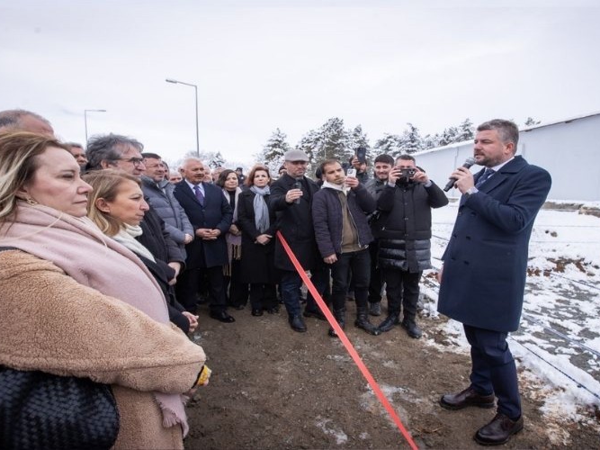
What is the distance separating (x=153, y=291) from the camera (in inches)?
64.0

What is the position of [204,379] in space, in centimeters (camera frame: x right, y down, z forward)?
(-43, 70, 153)

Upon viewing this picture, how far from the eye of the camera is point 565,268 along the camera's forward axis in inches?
336

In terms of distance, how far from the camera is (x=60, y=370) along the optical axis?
3.73 ft

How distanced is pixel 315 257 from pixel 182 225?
6.18 ft

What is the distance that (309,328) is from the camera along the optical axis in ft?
15.8

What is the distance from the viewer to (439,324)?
4.93m

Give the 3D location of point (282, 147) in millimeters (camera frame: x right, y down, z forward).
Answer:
(-2163, -9693, 42197)

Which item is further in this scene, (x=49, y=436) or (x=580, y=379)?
(x=580, y=379)

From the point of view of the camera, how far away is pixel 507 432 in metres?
2.75

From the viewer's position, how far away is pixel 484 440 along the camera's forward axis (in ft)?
8.90

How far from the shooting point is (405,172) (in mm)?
4285

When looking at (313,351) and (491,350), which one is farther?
(313,351)

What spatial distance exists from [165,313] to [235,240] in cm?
386

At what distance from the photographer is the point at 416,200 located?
4595mm

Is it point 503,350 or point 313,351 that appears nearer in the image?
point 503,350

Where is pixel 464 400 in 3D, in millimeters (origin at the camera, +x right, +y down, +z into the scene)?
(1494, 1591, 3147)

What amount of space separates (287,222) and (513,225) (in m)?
2.79

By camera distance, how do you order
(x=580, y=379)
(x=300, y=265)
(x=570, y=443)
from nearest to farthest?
(x=570, y=443) < (x=580, y=379) < (x=300, y=265)

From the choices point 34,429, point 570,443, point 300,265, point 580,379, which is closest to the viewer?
point 34,429

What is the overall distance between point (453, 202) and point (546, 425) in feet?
63.1

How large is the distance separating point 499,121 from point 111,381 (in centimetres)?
323

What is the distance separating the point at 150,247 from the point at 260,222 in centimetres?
251
